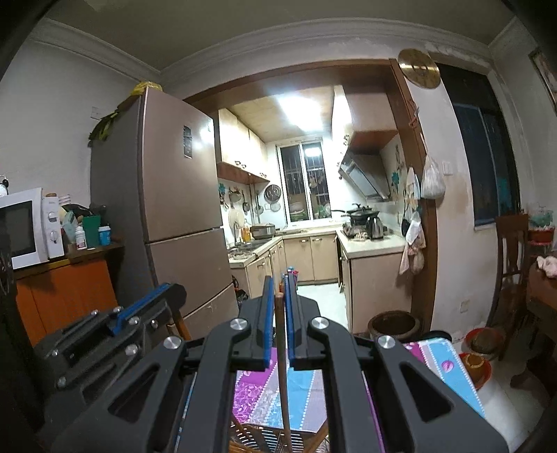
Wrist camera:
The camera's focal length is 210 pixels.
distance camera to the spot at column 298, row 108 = 227 cm
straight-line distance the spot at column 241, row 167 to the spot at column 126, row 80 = 151 cm
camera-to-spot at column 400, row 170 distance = 153 cm
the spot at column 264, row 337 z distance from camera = 8 cm
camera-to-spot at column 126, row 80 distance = 102 cm
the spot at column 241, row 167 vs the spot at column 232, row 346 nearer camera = the spot at column 232, row 346
